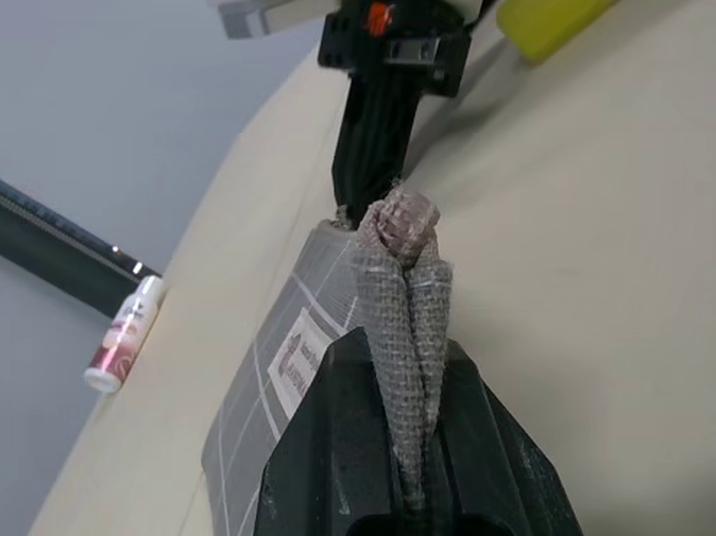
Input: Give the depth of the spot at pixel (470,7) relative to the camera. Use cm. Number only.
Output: 22.2
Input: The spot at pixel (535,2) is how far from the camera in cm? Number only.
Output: 20.6
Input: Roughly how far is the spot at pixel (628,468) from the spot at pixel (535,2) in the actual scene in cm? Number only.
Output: 17.1
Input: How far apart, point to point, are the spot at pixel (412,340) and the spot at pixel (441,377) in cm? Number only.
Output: 0.6
